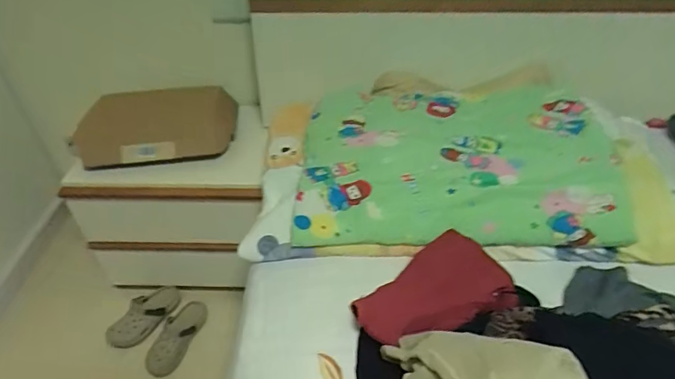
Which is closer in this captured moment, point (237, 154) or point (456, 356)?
point (456, 356)

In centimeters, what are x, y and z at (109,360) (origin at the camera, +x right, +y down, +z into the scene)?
(-66.0, 49.4, 132.0)

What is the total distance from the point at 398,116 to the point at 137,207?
28.31 inches

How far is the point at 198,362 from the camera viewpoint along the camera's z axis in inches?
52.79

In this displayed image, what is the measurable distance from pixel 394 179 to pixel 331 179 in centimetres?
12.8

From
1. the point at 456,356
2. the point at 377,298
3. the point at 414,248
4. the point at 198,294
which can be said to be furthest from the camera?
the point at 198,294

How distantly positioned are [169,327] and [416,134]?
0.903 m

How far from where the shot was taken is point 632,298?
0.794 m

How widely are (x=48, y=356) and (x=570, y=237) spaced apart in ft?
4.551

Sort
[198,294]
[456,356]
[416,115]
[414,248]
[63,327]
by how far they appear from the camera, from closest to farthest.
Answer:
[456,356], [414,248], [416,115], [63,327], [198,294]

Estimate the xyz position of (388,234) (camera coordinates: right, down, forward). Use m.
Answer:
(0.099, 0.089, 0.895)

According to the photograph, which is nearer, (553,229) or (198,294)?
(553,229)

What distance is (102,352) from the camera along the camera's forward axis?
132.3 cm

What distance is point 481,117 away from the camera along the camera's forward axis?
1.041 m

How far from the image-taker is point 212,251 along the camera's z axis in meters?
1.340

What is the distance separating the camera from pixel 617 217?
860 mm

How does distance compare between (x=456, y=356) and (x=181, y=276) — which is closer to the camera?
(x=456, y=356)

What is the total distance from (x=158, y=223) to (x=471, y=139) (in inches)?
33.66

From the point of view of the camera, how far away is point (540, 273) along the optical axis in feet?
3.020

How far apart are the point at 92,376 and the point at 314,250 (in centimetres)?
86.1

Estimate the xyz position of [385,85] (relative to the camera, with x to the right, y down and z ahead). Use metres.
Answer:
(0.129, -0.280, 1.224)

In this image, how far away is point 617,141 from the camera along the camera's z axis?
0.967 meters

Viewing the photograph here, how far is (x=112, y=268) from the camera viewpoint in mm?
1401
